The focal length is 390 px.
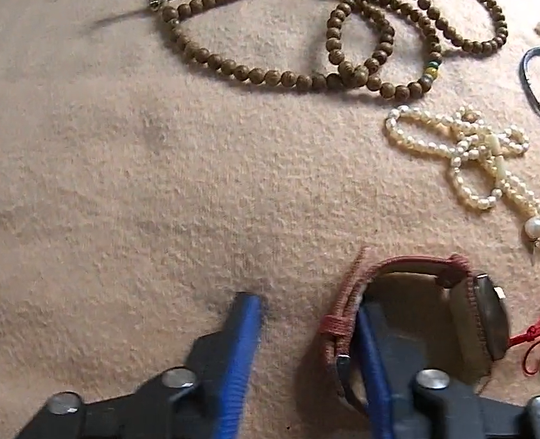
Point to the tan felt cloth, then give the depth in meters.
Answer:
(52, 189), 0.135 meters

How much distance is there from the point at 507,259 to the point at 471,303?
1.41 inches

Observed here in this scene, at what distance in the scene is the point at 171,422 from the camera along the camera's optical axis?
0.211ft

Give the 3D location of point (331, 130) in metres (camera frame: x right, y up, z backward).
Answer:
(0.024, 0.035, -0.146)

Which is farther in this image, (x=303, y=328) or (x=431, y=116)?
(x=431, y=116)

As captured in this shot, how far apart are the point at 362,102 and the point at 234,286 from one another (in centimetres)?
8.9

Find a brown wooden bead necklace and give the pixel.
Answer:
(302,27)

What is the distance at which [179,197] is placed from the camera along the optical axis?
5.32 inches

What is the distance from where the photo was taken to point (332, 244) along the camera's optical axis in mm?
131

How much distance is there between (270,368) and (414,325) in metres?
0.051

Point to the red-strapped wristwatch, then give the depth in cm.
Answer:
[427, 314], 12.3 cm

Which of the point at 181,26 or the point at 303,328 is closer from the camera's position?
the point at 303,328

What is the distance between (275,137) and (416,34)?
0.314ft

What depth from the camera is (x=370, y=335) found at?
0.311ft

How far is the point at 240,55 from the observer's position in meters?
0.156

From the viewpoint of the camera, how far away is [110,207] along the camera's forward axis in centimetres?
13.3

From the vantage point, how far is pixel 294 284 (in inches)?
4.98

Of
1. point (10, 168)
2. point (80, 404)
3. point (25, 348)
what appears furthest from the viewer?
point (10, 168)

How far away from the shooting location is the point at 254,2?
169mm

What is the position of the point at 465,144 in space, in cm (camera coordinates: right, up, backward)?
(7.9, 3.0, -13.9)
